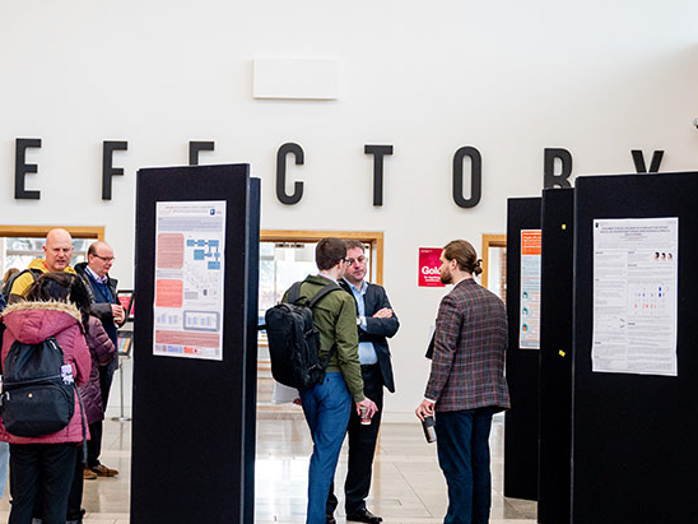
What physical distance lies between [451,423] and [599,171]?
624cm

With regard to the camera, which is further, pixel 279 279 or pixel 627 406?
pixel 279 279

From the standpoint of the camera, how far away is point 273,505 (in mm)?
7016

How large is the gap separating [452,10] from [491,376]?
21.7ft

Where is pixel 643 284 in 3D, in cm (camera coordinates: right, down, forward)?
(142, 11, 551)

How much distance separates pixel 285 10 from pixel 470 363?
6.58m

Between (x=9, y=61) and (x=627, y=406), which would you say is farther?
(x=9, y=61)

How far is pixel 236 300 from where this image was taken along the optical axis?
531cm

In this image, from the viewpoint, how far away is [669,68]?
11675 millimetres

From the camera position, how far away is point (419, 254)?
455 inches

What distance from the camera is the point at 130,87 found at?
1139 cm

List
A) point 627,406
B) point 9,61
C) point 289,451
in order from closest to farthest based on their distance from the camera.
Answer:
point 627,406 < point 289,451 < point 9,61

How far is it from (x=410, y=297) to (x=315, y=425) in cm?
567

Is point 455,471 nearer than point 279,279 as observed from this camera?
Yes

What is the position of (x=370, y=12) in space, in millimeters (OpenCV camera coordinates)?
(213, -2528, 11559)

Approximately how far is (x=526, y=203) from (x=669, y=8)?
5337 millimetres

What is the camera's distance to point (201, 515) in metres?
5.47

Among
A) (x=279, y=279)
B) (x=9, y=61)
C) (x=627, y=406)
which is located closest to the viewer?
(x=627, y=406)

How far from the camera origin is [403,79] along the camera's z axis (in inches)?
455

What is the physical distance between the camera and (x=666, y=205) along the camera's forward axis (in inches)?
214

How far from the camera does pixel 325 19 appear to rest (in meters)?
11.5

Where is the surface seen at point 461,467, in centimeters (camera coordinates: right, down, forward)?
(58, 105, 587)

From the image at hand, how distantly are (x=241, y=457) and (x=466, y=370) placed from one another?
4.15ft
